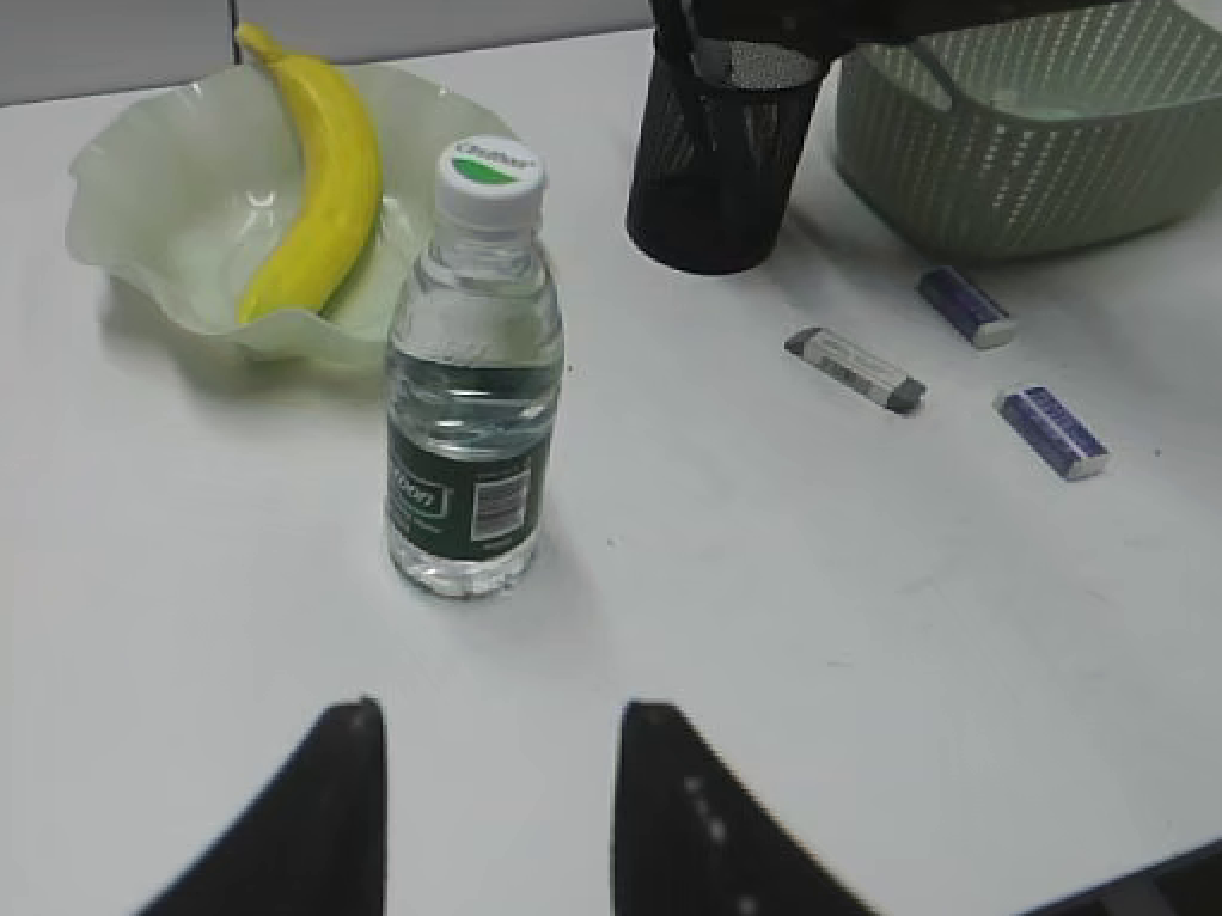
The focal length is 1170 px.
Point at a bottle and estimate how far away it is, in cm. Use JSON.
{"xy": [474, 383], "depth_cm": 36.2}
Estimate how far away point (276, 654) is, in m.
0.419
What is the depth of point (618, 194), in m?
0.633
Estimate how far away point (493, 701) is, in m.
0.409
